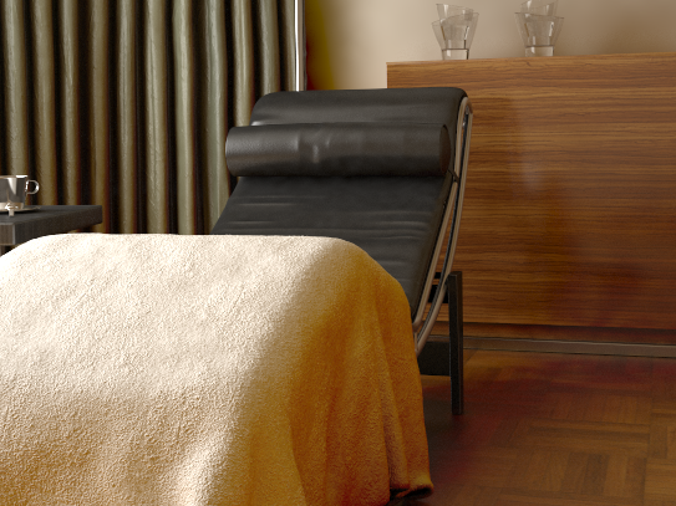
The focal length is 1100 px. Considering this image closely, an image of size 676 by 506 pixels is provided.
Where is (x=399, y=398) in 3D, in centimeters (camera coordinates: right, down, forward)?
(11, 26, 203)

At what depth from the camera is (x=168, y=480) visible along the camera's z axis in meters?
1.40

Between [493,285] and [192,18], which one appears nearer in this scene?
[493,285]

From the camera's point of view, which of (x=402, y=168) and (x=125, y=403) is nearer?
(x=125, y=403)

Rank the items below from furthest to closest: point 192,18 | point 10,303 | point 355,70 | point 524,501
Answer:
1. point 355,70
2. point 192,18
3. point 524,501
4. point 10,303

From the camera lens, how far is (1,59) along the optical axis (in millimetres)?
3289

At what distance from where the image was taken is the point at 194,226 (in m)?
3.62

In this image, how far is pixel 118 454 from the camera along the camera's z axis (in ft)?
4.68

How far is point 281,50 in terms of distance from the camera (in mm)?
3726

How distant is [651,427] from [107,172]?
73.2 inches

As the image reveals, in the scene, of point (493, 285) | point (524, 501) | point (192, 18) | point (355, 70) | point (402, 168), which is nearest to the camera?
point (524, 501)

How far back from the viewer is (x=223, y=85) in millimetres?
3596

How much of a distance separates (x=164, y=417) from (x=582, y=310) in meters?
2.13

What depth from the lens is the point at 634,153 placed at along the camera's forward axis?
3235mm

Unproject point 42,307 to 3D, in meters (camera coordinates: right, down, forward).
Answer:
(-0.44, 0.08, 1.66)

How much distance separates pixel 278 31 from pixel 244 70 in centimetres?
19

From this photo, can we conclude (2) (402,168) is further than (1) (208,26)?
No

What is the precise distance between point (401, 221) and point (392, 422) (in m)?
0.81

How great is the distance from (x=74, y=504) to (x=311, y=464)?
1.10ft

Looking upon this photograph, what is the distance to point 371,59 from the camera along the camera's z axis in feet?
12.7

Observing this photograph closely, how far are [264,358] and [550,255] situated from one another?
2006 millimetres

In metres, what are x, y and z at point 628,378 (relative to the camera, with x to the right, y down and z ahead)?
(0.79, 0.34, 3.03)

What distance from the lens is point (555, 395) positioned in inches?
112
